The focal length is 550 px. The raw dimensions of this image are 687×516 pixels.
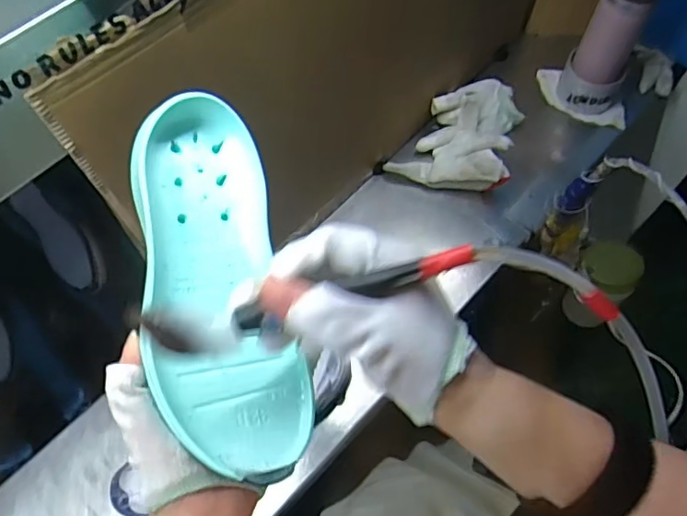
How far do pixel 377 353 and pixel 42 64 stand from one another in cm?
26.2

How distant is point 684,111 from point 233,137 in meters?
0.758

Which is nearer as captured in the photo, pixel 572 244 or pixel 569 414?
pixel 569 414

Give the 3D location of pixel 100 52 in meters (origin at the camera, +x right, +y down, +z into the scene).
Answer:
(-0.153, -0.129, 0.348)

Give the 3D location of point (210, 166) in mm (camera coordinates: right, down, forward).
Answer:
(-84, -58, 347)

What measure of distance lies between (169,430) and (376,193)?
501 mm

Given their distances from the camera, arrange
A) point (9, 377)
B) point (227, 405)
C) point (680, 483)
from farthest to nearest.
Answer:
1. point (9, 377)
2. point (227, 405)
3. point (680, 483)

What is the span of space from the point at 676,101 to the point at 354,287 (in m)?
0.785

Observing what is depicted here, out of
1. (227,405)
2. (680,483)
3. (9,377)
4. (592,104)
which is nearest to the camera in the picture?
(680,483)

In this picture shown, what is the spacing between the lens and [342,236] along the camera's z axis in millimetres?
273

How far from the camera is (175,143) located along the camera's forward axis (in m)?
0.340

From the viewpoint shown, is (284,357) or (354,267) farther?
(284,357)

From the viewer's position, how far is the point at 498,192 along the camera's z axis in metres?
0.746

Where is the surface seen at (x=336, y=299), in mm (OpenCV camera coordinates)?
(-3, 19, 252)

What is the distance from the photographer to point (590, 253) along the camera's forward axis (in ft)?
2.399

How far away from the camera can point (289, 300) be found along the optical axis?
0.251 metres

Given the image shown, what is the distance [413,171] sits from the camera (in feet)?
2.406

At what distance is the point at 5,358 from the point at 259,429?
0.533 metres

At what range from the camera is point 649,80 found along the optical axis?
79.8 cm

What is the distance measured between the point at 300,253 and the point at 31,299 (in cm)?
58.0

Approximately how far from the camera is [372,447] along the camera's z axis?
737 millimetres

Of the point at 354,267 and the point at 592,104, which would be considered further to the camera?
the point at 592,104

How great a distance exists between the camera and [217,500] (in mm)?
299
